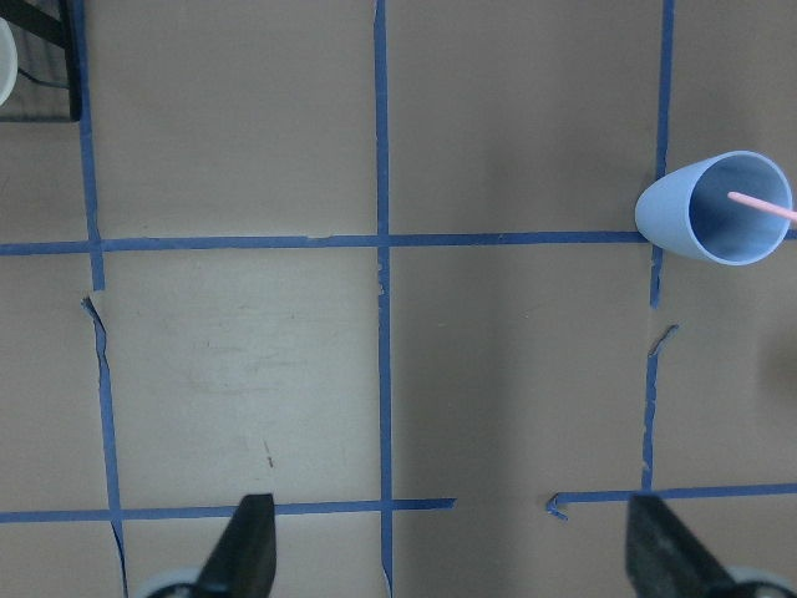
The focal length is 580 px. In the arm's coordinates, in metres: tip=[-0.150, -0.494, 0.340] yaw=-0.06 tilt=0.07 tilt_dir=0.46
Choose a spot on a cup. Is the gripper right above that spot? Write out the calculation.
Cup: pixel (731, 236)
Spot straight below the gripper: (396, 335)
Offset right in the image ≈ 0.265 m
Offset up in the image ≈ 0.080 m
Image right, in the arm's axes = (cos(yaw), sin(yaw)) = (cos(-0.06), sin(-0.06)) = (0.998, -0.060)
Image up, in the arm's axes = (-sin(yaw), cos(yaw)) = (0.060, 0.998)
Move = offset right · image right + offset up · image up = 0.265 · (0.998, -0.060) + 0.080 · (0.060, 0.998) = (0.269, 0.064) m
Target = tip + move = (-0.150, -0.494) + (0.269, 0.064) = (0.119, -0.430) m
Distance to move = √(0.269² + 0.064²) = 0.277 m
Lined up (within 0.02 m)? 0.277 ≥ 0.02, so no
